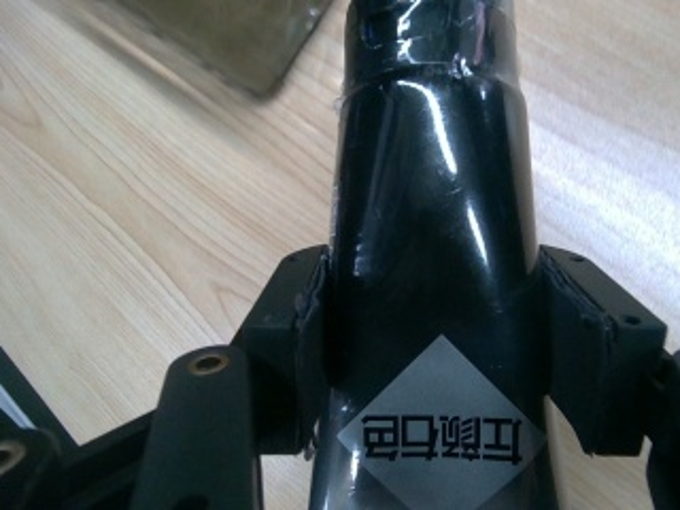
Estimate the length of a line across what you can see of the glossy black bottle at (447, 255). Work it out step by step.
Real span ≈ 3.9 cm
Edge pixels: (330, 255), (536, 255)
Span in the image = 536 − 330 = 206 px
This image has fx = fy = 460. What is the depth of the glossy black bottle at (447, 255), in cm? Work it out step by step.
Distance = focal length × real span / span in the image = 460 × 3.9 / 206 = 8.7 cm
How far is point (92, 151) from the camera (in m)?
0.221
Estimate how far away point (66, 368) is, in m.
0.213
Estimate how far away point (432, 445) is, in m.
0.076
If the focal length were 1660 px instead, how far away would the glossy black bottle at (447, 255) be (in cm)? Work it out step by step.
Distance = focal length × real span / span in the image = 1660 × 3.9 / 206 = 31.4 cm
